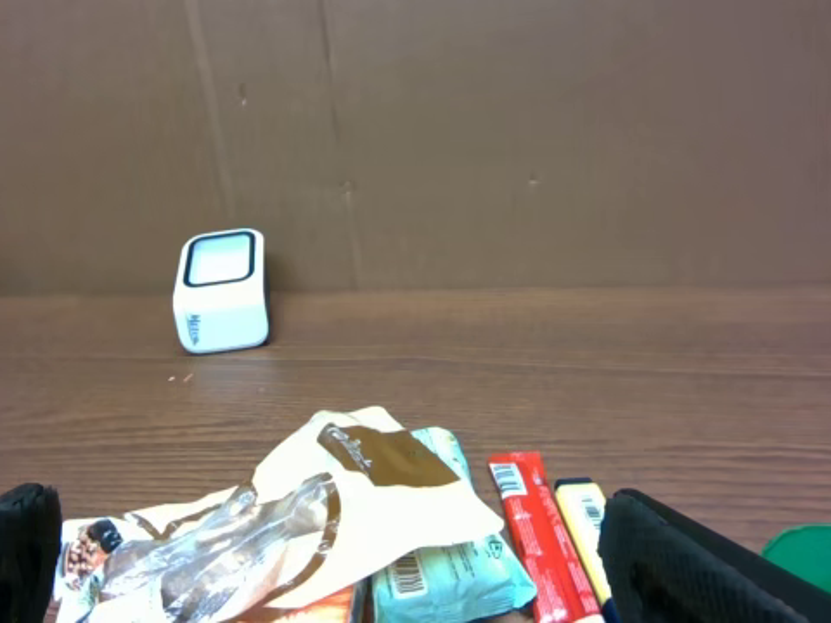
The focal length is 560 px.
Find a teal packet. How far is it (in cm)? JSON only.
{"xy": [447, 577], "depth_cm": 26.6}
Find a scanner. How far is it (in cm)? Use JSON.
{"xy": [220, 291], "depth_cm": 54.7}
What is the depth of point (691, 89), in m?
0.489
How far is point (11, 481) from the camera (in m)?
0.416
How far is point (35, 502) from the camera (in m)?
0.088
